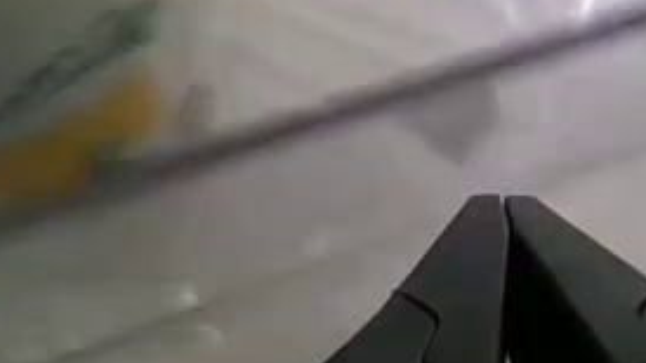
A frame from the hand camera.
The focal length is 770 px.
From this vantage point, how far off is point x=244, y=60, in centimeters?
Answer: 16.8
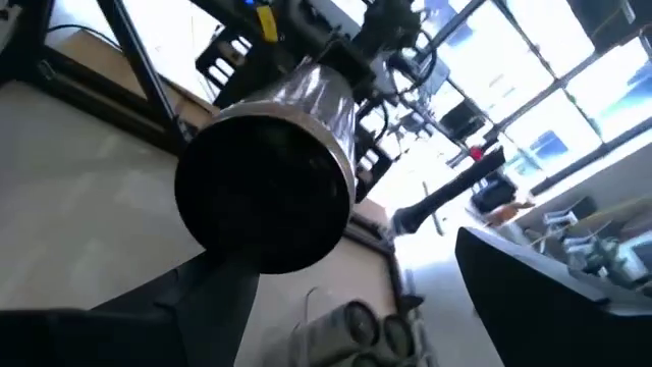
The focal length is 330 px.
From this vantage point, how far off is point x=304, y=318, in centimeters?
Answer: 52.1
